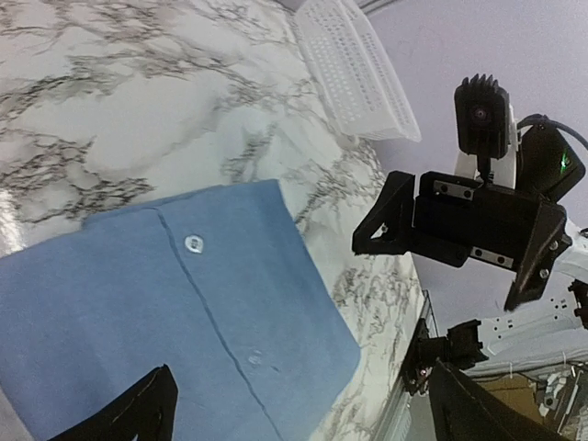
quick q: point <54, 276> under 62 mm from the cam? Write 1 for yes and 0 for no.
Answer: 0
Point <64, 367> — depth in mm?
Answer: 109
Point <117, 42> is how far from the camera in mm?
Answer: 196
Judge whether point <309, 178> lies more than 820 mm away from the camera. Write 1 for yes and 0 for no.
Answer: 0
